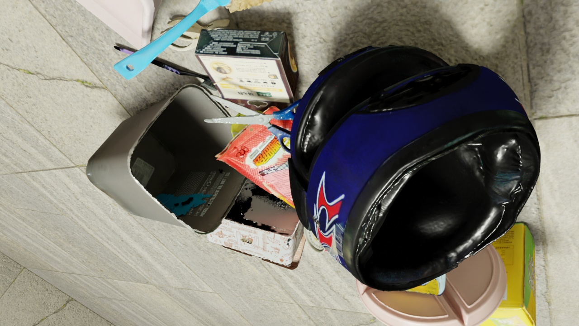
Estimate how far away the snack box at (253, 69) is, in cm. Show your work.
Edges: (197, 58), (295, 58)
Actual size parallel to the image plane ≈ 13.3 cm
Size in the image = 295 - 197 = 98 px
Focal length ≈ 420 px
Distance = focal length * actual size / size in the image = 420 * 13.3 / 98 = 57.0 cm
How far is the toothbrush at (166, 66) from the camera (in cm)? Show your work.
Edges: (117, 43), (214, 85)
Actual size parallel to the image plane ≈ 16.9 cm
Size in the image = sqrt((214 - 117)^2 + (85 - 43)^2) = 106 px
Distance = focal length * actual size / size in the image = 420 * 16.9 / 106 = 67.0 cm
